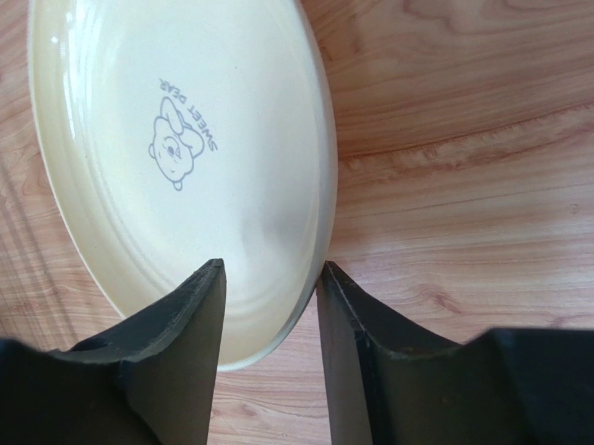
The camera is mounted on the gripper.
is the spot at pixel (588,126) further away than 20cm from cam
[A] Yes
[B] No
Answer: [B] No
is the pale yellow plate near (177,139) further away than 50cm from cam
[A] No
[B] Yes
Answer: [A] No
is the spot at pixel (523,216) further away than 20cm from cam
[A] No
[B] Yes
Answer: [A] No
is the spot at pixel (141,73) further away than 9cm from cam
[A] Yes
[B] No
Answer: [A] Yes
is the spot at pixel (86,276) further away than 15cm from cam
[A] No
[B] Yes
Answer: [B] Yes
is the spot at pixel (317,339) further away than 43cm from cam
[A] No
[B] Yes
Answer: [A] No
